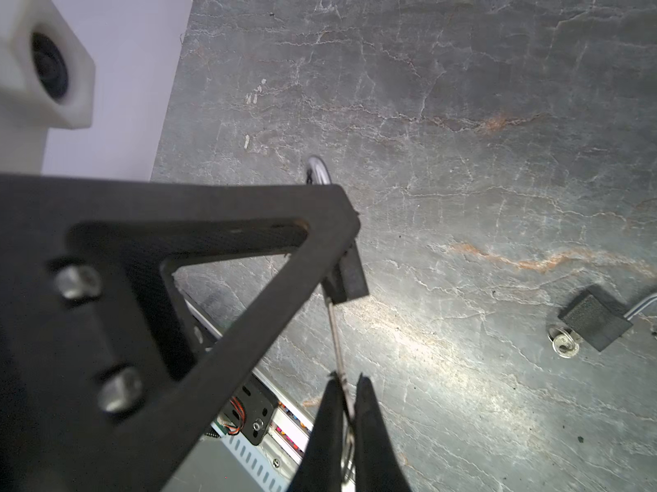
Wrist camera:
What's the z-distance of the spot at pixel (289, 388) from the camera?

That's 345 mm.

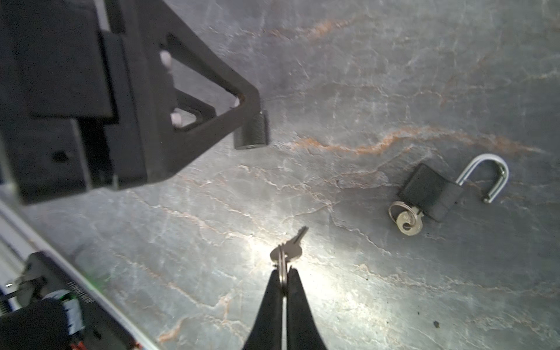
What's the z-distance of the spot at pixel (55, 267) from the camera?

That's 258 mm.

